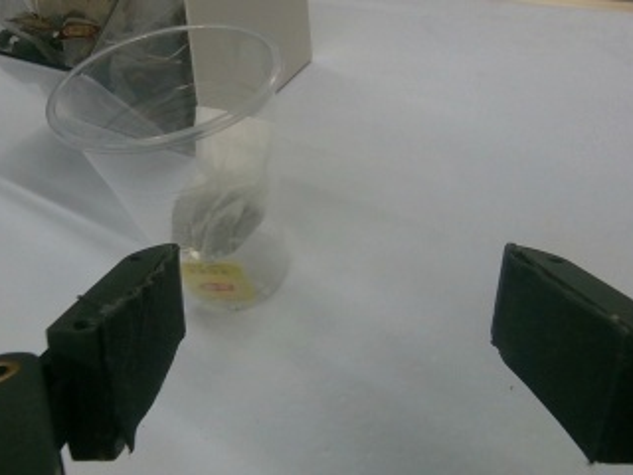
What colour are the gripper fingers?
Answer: Black or very dark
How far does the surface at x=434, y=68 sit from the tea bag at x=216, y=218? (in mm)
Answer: about 217 millimeters
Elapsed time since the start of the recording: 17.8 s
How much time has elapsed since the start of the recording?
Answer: The elapsed time is 17.8 s.
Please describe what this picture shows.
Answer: A clear plastic cup holding a tea bag with a yellow label stands on a white surface, with two dark gripper fingers in the foreground and other items partly visible behind the cup.
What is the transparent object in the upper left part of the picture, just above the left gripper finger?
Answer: It is a plastic cup.
